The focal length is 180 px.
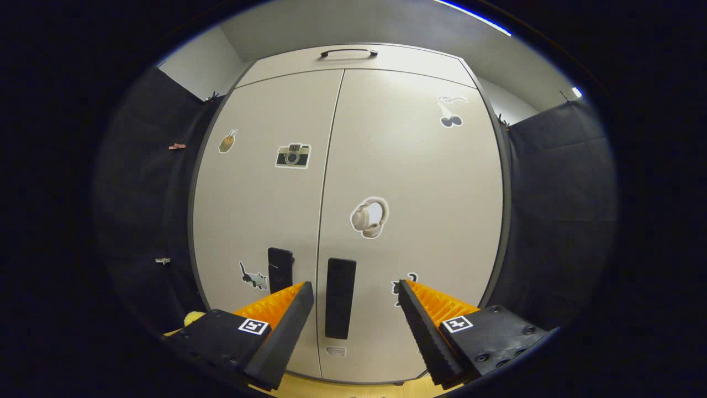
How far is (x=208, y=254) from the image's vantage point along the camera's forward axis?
23.1 centimetres

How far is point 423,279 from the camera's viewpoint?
199 millimetres

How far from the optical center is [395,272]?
0.664 feet

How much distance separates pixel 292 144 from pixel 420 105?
0.202m

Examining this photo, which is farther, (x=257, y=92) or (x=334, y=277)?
(x=257, y=92)

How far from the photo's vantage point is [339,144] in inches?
8.73

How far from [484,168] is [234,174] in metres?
0.381

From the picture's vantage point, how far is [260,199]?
0.224 m

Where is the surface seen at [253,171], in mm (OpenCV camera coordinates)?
(-152, -55, 231)

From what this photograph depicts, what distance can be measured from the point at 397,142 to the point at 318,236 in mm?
171

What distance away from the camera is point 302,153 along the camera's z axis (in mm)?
225

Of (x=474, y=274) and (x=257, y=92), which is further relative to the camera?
(x=257, y=92)

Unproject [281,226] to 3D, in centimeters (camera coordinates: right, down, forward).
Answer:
(-9.5, 3.4, 21.7)

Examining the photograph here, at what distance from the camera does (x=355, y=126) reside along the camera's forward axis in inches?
8.74

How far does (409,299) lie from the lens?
11.5cm

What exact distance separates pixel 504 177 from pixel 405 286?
23.1 centimetres

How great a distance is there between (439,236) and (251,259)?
26.4 cm

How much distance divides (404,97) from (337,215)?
22.6 centimetres

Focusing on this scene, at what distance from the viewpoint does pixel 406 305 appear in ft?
0.389

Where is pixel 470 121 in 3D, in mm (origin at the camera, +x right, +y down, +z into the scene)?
(183, -145, 206)
